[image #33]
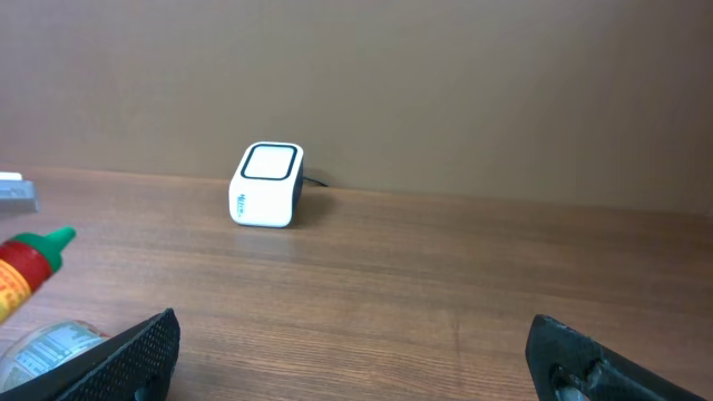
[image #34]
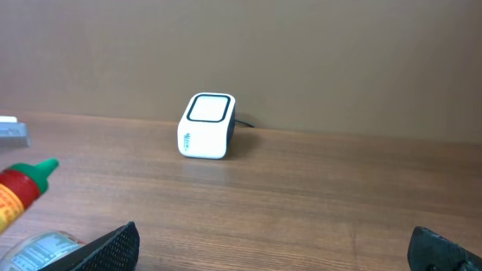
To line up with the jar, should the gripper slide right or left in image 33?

left

